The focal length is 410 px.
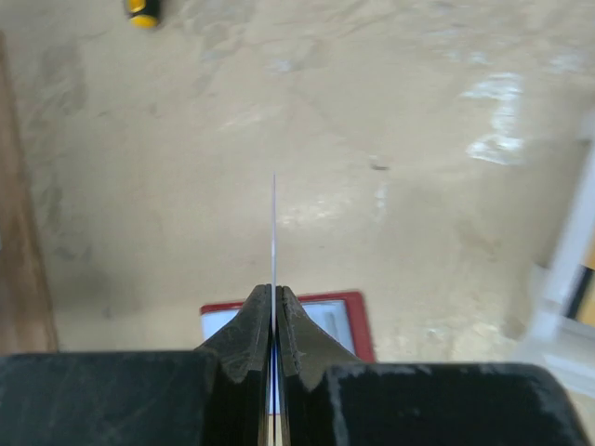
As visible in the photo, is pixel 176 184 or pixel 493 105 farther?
pixel 176 184

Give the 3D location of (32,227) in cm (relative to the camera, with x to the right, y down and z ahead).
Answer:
(-33.1, 0.5, 48.5)

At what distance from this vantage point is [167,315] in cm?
40.6

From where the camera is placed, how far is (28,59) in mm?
463

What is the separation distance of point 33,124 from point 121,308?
25.1cm

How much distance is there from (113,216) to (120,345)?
0.146 meters

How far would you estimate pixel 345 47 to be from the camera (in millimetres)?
303

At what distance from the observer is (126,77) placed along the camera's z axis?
0.399 metres

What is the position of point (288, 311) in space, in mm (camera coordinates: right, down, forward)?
(-3, 24, 110)

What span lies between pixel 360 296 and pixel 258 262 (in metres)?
0.094

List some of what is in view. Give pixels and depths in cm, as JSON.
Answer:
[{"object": "credit card", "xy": [273, 233], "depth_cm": 34.0}]

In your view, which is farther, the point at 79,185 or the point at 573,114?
the point at 79,185

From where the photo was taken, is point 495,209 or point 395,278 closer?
point 495,209

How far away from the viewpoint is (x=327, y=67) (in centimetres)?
31.0

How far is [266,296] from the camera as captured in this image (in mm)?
127

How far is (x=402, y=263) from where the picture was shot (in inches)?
11.80

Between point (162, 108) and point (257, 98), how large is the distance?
107mm

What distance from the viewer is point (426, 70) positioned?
28.1cm
